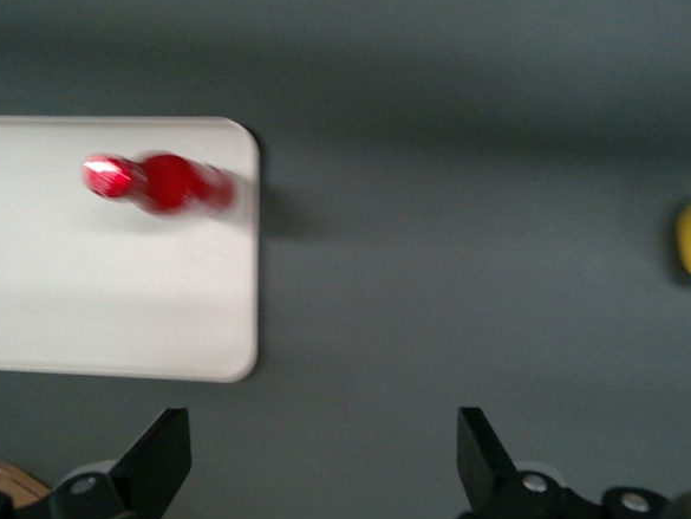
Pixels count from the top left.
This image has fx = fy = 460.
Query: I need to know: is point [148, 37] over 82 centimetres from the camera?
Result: no
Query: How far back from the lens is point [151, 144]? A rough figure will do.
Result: 46 centimetres
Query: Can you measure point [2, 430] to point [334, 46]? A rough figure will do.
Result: 54 centimetres
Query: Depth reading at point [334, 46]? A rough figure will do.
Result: 44 centimetres
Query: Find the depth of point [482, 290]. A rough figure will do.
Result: 45 centimetres
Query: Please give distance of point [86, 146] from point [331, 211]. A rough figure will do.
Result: 26 centimetres
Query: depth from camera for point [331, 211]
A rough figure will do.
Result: 45 centimetres
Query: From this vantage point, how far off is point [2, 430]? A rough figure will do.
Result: 49 centimetres
